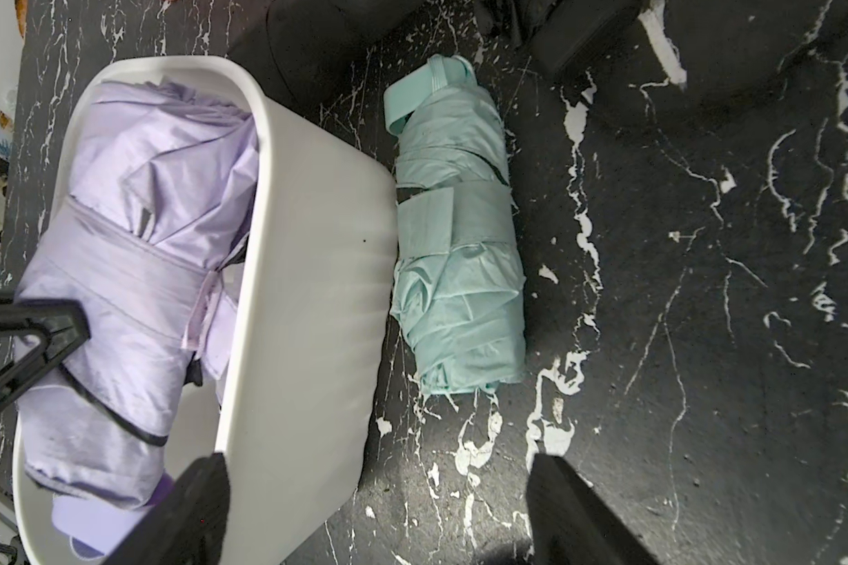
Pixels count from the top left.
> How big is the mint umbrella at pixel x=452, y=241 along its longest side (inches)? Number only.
6.5
